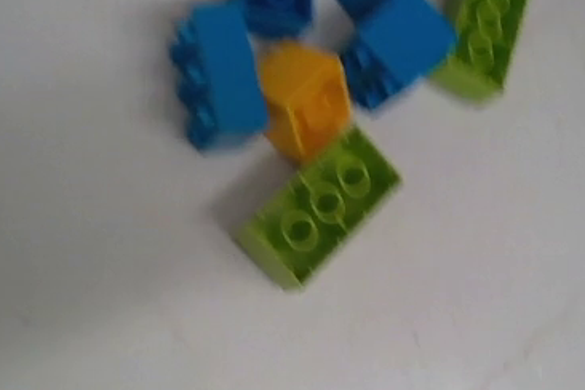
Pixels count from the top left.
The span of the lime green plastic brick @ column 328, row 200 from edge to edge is 3.1 cm.
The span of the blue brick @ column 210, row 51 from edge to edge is 3.0 cm.
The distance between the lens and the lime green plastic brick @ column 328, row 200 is 24.5 cm.
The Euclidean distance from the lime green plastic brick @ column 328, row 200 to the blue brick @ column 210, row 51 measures 7.1 cm.
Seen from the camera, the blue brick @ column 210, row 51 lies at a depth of 22.2 cm.
